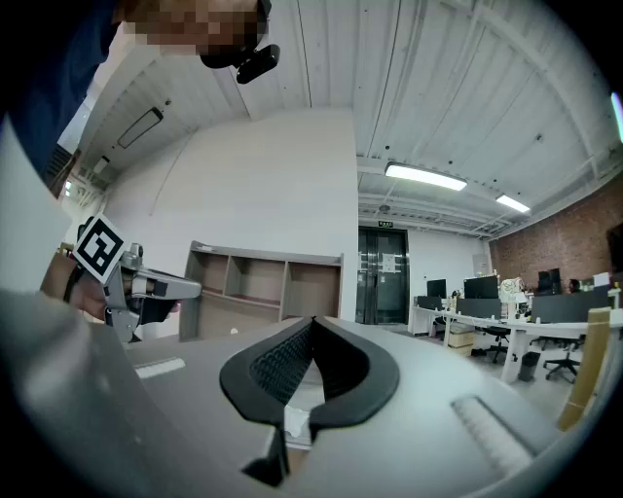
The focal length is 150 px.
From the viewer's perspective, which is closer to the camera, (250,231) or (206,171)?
(250,231)

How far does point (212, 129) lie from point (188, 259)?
65.08 inches

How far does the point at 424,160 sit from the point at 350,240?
6.772 feet

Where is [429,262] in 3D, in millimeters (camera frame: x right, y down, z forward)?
(2998, 443, 3278)

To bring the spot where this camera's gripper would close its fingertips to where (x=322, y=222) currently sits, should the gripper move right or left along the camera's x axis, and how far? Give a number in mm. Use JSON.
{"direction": "right", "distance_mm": 51}

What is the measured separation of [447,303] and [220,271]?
3.322m

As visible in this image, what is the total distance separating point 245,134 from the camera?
114.9cm

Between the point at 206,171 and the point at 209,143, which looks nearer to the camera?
the point at 206,171

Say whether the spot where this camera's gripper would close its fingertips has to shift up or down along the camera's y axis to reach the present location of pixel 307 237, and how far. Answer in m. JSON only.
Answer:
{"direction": "up", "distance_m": 0.094}

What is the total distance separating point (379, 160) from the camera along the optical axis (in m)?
1.855

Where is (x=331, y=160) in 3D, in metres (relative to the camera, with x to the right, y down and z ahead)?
(0.117, -0.610, 0.964)

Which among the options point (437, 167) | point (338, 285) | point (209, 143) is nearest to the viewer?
point (338, 285)

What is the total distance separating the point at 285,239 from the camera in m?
0.816

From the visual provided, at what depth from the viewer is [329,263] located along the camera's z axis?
643 mm

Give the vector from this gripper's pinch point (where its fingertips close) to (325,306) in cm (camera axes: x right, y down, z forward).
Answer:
(6.0, 25.6, 59.8)

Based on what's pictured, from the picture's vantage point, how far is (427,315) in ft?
9.604

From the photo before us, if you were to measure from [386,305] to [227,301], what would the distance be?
3481 millimetres

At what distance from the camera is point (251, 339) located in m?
0.071

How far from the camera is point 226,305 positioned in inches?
28.44

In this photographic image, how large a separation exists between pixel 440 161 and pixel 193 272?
3055mm

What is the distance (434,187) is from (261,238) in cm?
294.8

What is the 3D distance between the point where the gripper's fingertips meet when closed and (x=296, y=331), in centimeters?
2.1

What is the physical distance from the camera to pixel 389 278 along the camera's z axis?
333.2cm

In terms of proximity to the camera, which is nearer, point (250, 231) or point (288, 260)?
point (288, 260)

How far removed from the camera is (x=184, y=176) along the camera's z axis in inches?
42.37

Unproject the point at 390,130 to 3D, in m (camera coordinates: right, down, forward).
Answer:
(0.920, -1.393, 1.407)

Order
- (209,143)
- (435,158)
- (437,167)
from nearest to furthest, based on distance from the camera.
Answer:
(209,143) < (435,158) < (437,167)
